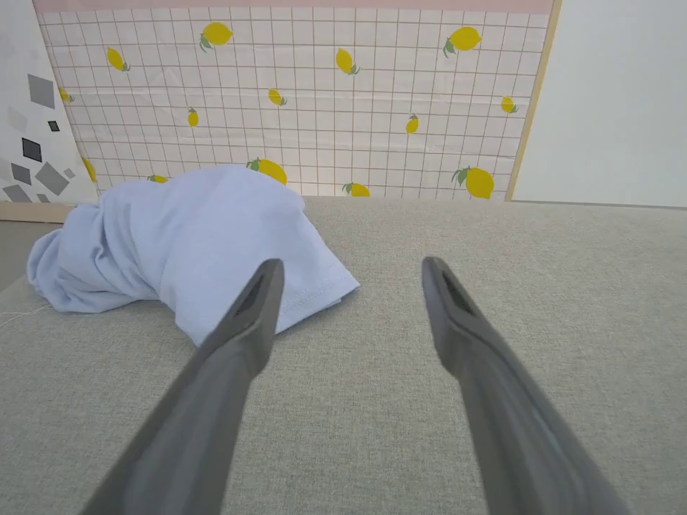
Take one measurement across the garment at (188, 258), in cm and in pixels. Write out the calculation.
Real size ≈ 25.4 cm
Endpoints: (33, 286), (319, 236)
Apparent size = sqrt((319 - 33)^2 + (286 - 236)^2) = 290 px
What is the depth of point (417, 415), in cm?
21.3
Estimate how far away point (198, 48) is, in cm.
86.1
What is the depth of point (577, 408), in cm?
21.5
